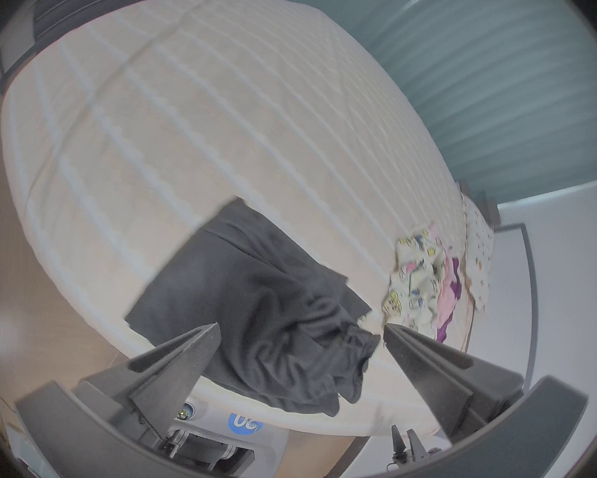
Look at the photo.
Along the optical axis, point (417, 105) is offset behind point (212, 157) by 76.9 cm.
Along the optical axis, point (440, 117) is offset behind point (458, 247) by 23.6 cm.
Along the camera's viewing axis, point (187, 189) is 18.4 cm out.
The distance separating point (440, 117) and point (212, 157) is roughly 159.0 cm.
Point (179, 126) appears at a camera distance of 18.4 cm.
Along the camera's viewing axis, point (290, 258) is 21.8 cm out.
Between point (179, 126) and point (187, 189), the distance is 9.4 cm.
